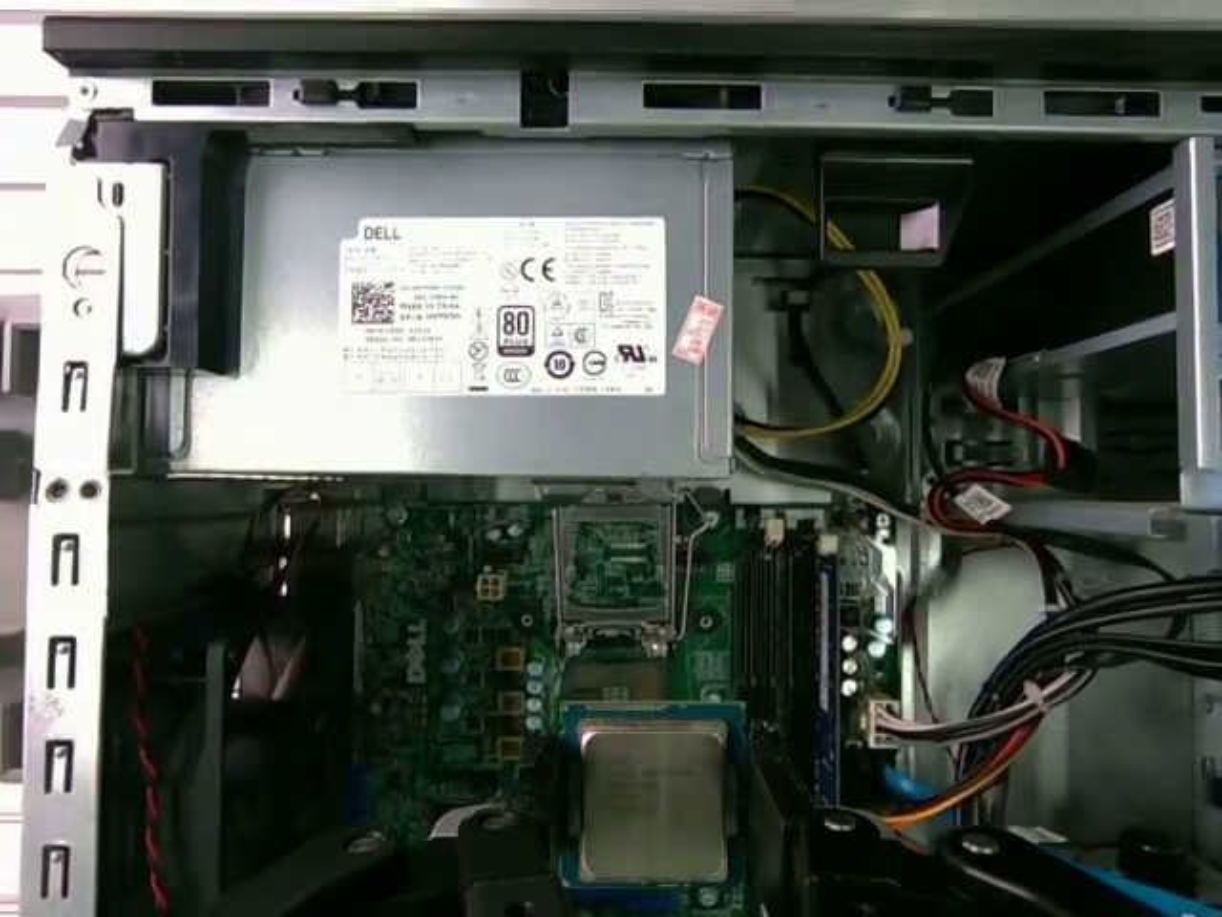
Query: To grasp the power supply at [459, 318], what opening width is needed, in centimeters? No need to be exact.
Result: 8 cm
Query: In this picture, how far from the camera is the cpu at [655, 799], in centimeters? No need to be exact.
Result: 15 cm
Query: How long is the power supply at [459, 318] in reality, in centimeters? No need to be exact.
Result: 12 cm
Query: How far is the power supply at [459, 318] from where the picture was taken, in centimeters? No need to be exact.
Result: 18 cm
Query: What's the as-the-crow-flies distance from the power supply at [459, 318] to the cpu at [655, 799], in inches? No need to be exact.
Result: 5 in
